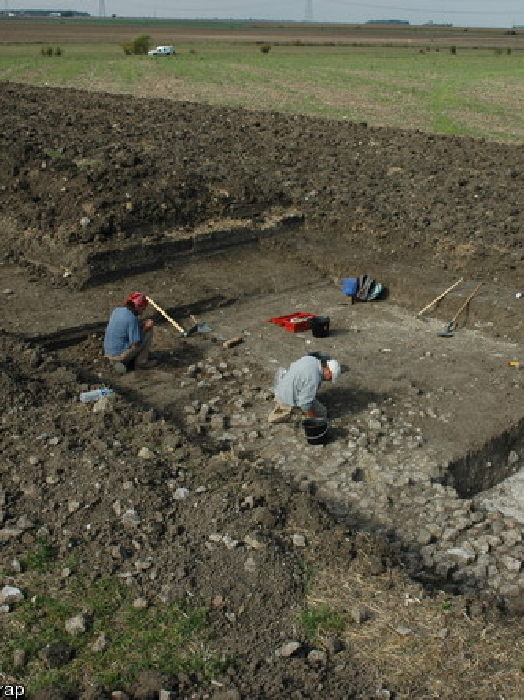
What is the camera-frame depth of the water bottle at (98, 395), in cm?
815.6
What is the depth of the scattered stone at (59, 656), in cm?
482.8
